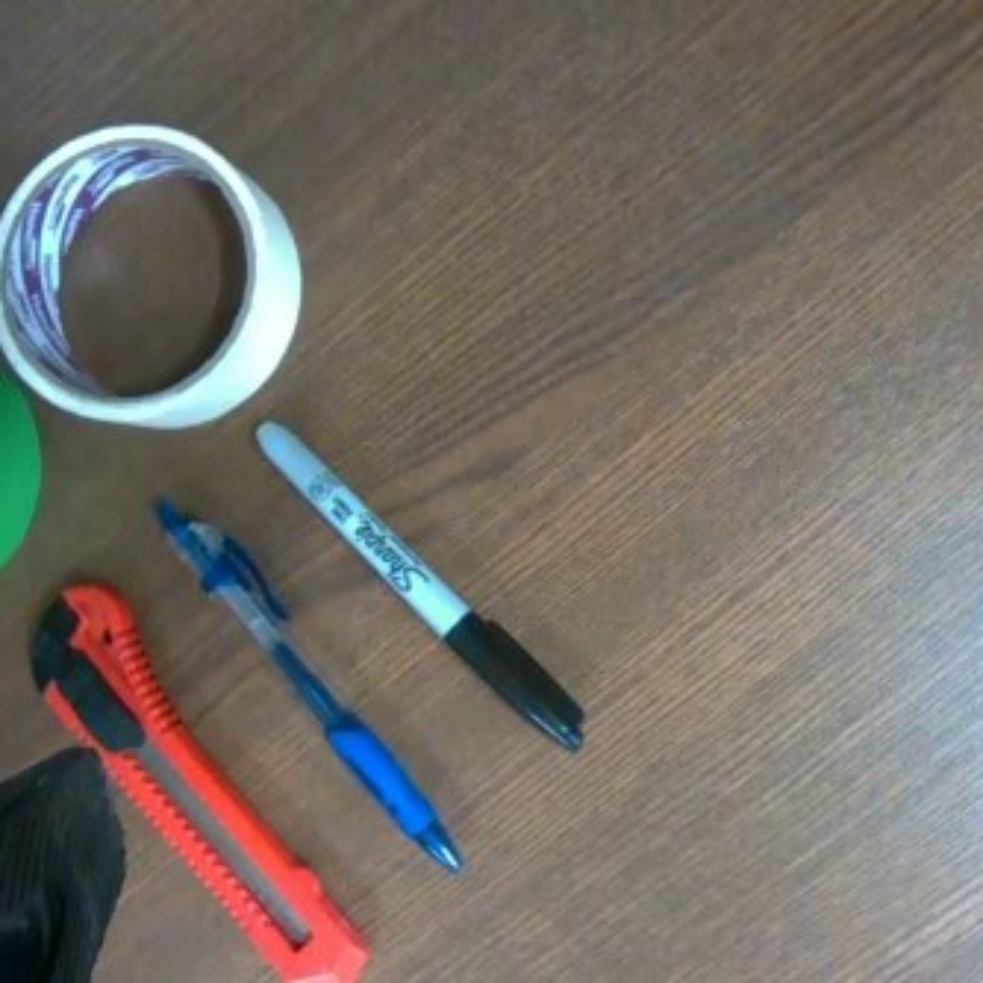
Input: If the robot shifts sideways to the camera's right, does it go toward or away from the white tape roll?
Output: away from
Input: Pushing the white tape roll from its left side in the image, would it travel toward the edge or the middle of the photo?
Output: the middle
